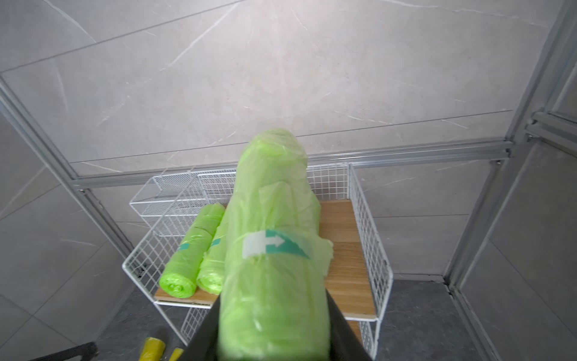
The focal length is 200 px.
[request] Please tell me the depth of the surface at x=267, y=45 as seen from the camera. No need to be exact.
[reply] 39 centimeters
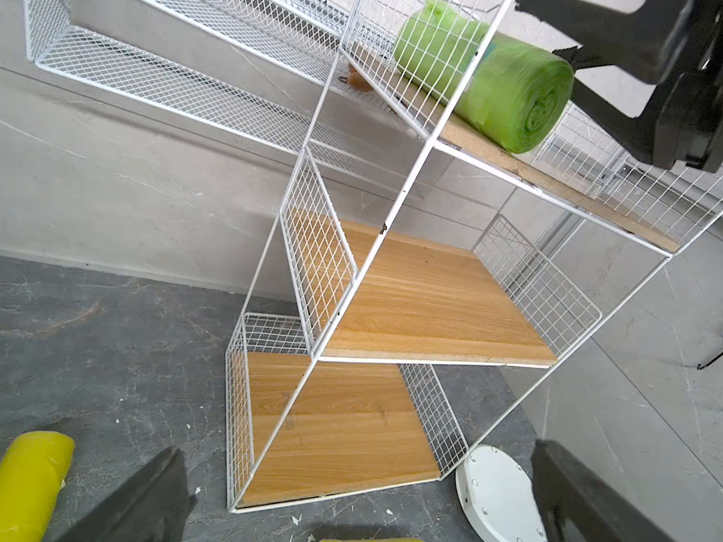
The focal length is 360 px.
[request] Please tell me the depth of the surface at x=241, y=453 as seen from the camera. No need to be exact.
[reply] 39 centimeters
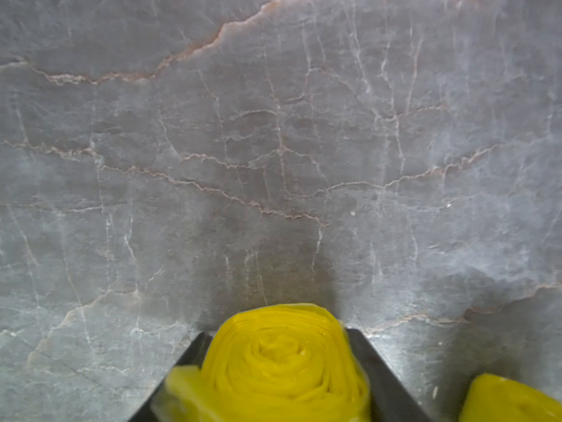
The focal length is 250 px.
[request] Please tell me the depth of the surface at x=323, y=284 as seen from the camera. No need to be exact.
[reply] 10 centimeters
